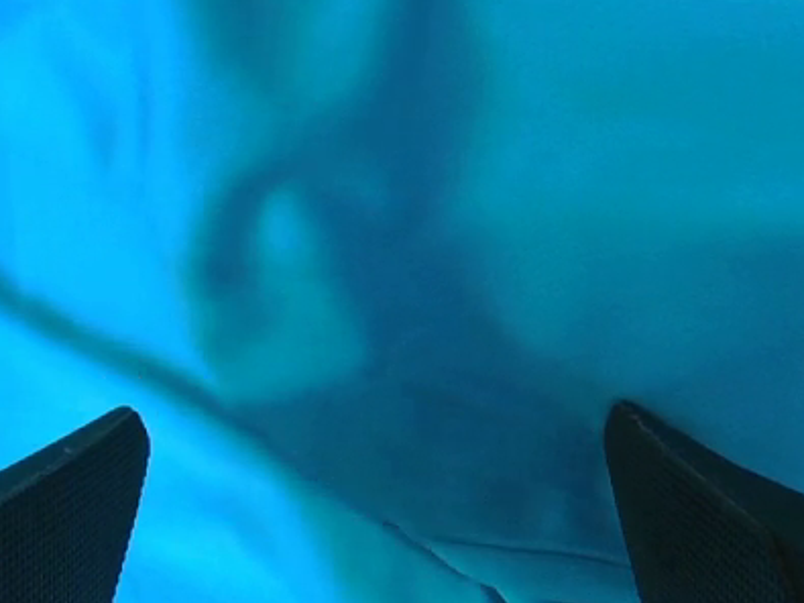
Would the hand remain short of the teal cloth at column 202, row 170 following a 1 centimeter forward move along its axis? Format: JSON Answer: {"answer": true}
